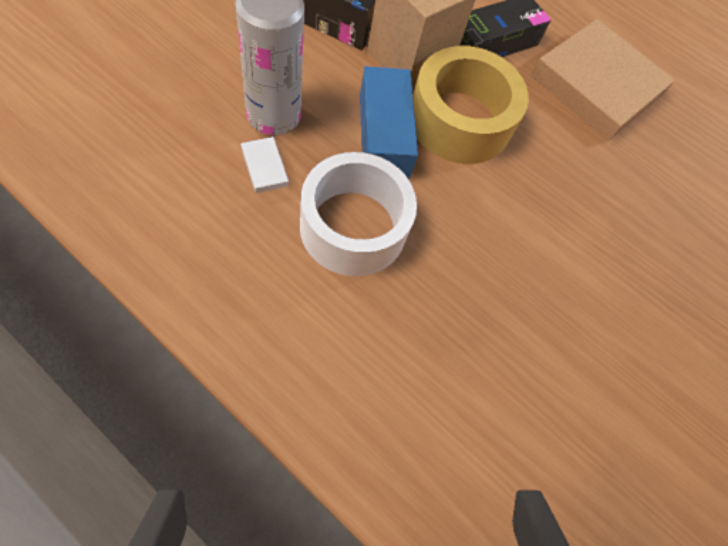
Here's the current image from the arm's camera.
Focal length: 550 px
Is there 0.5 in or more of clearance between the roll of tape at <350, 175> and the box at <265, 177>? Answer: yes
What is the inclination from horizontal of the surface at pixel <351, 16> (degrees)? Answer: 90°
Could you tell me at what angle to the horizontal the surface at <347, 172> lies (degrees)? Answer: 90°
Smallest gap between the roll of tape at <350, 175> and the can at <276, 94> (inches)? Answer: 2.8 in
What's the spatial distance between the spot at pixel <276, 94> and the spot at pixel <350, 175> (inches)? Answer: 3.8 in
